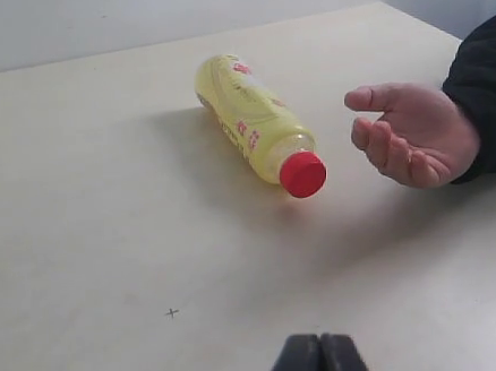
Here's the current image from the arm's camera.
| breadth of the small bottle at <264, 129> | 0.059 m |
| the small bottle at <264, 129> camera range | 0.504 m |
